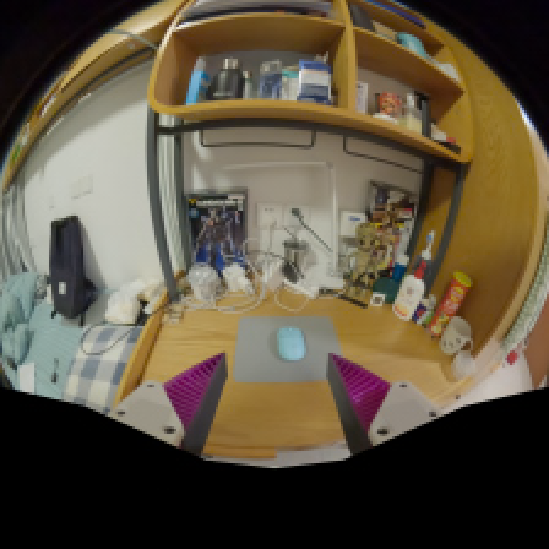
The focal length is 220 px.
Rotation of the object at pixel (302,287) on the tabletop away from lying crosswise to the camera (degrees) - 36 degrees
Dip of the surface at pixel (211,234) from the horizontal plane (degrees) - 89 degrees
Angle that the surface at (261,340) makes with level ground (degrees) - 1 degree
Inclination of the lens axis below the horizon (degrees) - 34 degrees
